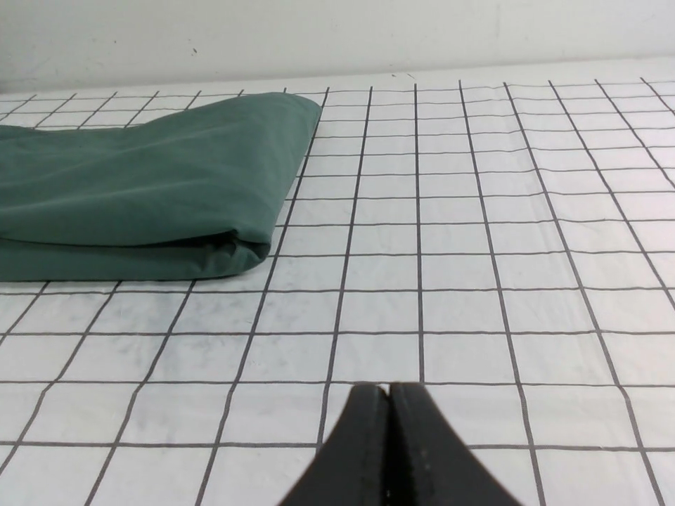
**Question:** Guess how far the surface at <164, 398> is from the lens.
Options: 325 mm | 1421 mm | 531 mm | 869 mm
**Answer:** 325 mm

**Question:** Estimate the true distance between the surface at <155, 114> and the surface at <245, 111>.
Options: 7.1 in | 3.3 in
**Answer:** 7.1 in

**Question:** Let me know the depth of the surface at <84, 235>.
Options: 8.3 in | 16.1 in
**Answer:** 16.1 in

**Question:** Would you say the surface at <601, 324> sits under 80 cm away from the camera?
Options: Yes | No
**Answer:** Yes

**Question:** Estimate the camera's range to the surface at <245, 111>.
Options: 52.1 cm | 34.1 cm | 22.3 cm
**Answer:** 52.1 cm

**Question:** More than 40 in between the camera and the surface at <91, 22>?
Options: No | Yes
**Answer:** No

